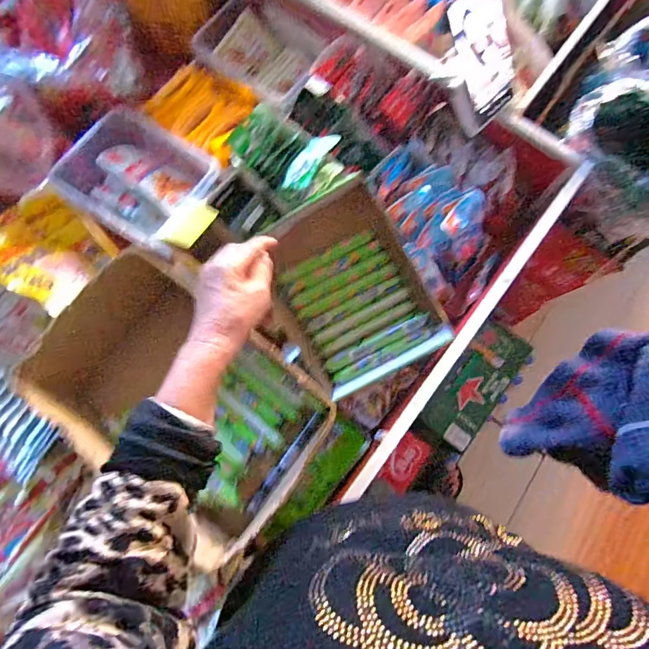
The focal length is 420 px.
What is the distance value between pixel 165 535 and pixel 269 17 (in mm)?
809

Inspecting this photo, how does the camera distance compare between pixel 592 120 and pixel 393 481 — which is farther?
pixel 393 481

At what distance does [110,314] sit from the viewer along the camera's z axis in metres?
0.528

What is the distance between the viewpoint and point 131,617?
271 mm

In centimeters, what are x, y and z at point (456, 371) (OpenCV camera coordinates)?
(26.9, 9.5, 86.0)

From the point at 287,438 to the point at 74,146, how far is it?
53.7cm

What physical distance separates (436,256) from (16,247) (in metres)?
0.575

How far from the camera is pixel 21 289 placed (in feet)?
1.784

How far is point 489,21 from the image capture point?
20.37 inches

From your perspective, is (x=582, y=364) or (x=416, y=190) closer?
(x=582, y=364)

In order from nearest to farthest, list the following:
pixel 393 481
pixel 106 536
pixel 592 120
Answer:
pixel 106 536
pixel 592 120
pixel 393 481

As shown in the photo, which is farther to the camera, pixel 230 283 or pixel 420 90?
pixel 420 90

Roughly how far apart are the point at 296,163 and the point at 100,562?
496 mm

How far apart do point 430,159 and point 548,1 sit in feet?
1.240

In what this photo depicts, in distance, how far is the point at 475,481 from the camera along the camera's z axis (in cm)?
126.3

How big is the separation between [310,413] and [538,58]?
72.7 cm

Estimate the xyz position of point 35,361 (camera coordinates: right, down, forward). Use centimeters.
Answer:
(-31.3, 3.9, 47.5)

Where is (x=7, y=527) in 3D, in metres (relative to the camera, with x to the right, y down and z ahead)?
(-0.403, 0.258, 0.569)

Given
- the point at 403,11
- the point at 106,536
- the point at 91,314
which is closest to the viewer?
the point at 106,536

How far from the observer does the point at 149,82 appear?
0.716 meters

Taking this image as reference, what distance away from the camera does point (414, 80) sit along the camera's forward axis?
618 millimetres

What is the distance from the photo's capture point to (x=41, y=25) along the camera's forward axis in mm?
609

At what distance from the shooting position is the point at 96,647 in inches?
9.17
